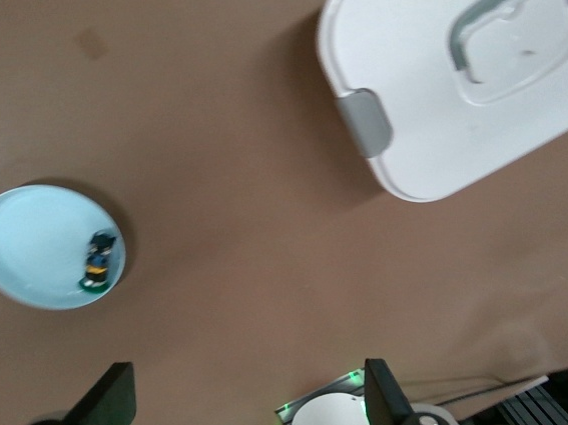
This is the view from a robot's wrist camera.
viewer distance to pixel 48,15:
16.7 inches.
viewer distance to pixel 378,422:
5.1 inches.
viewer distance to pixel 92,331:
23.0 inches.
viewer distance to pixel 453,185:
16.0 inches.
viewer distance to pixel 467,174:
15.9 inches.
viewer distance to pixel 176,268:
22.2 inches.
